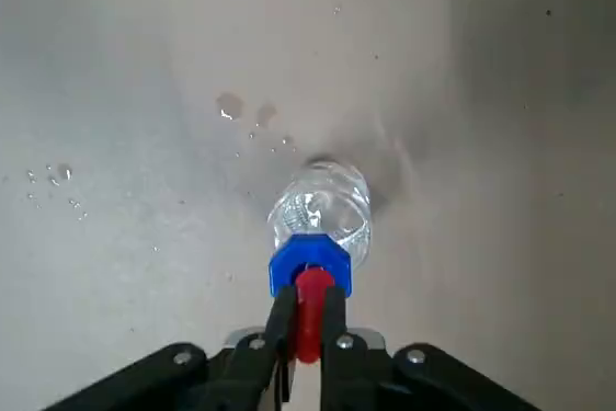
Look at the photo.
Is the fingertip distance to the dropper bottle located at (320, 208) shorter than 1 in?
No
